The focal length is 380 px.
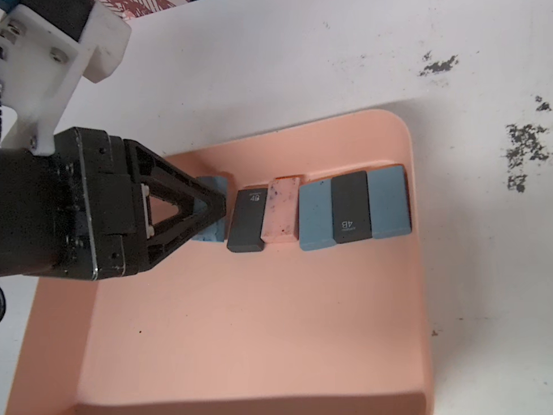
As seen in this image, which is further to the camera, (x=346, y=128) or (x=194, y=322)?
(x=194, y=322)

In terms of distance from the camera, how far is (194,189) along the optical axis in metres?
0.260

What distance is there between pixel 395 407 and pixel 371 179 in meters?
0.135

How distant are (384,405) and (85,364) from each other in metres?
0.229

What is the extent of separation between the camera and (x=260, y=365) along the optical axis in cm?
24.6

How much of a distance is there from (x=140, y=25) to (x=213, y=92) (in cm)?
15.5

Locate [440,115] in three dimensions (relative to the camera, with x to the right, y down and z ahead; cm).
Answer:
(11.8, -6.2, 26.4)

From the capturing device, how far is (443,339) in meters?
0.202

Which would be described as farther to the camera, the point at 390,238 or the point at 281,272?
the point at 281,272

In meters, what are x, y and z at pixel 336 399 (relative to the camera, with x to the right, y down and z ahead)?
(0.036, 0.107, 0.215)

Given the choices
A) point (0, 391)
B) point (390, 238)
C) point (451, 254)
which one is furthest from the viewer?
point (0, 391)

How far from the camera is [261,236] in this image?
0.899 feet

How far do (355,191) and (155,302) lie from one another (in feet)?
0.556

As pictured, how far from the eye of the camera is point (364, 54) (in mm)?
318

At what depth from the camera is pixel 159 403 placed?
268 millimetres

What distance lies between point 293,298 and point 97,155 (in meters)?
0.132

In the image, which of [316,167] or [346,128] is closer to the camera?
[346,128]

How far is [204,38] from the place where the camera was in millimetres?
418

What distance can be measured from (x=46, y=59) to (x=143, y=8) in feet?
1.045

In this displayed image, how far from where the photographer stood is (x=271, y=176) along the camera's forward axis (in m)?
0.301

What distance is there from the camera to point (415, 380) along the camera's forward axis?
7.81 inches

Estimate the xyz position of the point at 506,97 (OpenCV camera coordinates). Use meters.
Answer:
(0.159, -0.071, 0.247)

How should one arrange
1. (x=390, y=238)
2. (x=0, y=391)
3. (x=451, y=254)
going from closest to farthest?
(x=451, y=254) → (x=390, y=238) → (x=0, y=391)
